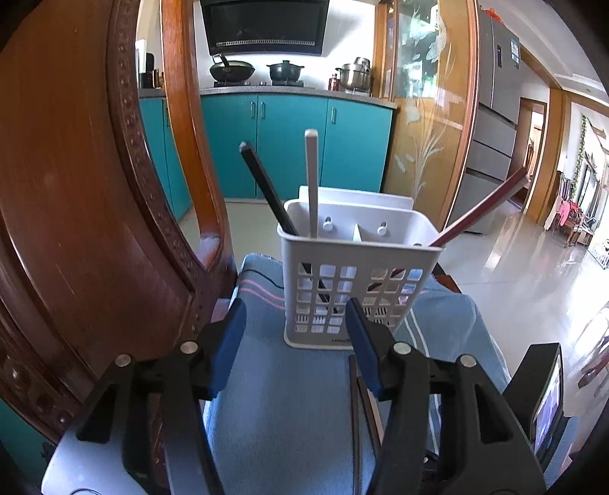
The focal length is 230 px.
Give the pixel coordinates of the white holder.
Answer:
(357, 277)

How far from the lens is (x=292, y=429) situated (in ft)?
0.582

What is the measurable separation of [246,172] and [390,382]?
1.562m

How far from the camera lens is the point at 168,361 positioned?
2.55 inches

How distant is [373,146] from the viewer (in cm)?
138.9

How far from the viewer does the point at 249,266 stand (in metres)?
0.330

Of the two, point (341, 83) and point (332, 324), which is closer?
point (332, 324)

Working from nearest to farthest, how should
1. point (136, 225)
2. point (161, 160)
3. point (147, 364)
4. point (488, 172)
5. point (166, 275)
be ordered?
point (147, 364) < point (136, 225) < point (166, 275) < point (161, 160) < point (488, 172)

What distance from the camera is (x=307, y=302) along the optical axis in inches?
8.57

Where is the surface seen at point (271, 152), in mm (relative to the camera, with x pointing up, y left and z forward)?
(602, 148, 1416)

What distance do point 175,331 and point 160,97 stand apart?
116.6cm

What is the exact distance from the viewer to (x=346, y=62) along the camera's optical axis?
1.452 meters

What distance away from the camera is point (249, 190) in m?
1.562

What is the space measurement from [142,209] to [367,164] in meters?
1.549

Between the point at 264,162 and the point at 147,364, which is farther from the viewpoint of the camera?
the point at 264,162

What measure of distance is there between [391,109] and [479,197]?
0.965 meters

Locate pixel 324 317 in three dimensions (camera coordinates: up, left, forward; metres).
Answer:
(-0.073, -0.030, 0.229)

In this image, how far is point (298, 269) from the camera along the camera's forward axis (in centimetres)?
19.4
